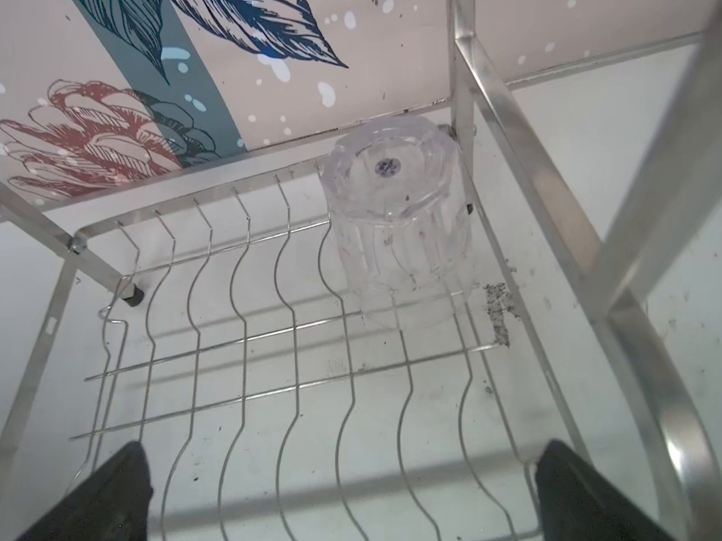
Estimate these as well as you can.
How much farther forward along the approach axis is the dish rack near (356,477) than the fingertips (cm)?

9.3 centimetres from the fingertips.

Please tell me how far I should go up or down in the tool frame to center on the dish rack near (356,477). In cm, please.

14.9 centimetres down in the tool frame.

Side offset from my fingertips to the dish rack near (356,477) (cm)?

0.9 centimetres to the right, roughly.

